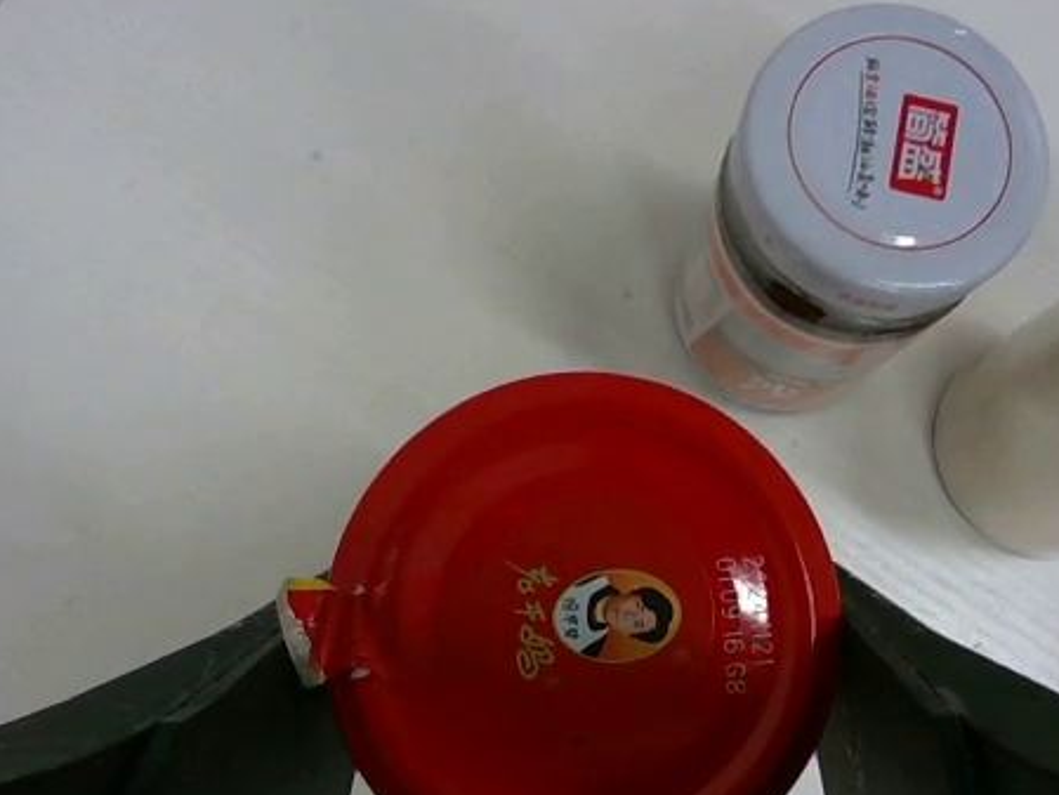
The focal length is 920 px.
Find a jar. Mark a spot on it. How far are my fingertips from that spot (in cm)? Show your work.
Where the fingertips would meet: pixel (587, 582), depth ≈ 14.9 cm
Jar: pixel (883, 178), depth ≈ 17.5 cm
Forward = object depth - fingertip depth = 17.5 - 14.9 = 2.6 cm
Right of the fingertips ≈ 5.6 cm
Down from the fingertips ≈ -7.4 cm
Total distance = sqrt(forward^2 + right^2 + down^2) = sqrt(2.6^2 + 5.6^2 + (-7.4)^2) = 9.6 cm
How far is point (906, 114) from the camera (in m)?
0.18
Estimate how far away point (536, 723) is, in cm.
11.3
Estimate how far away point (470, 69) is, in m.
0.28
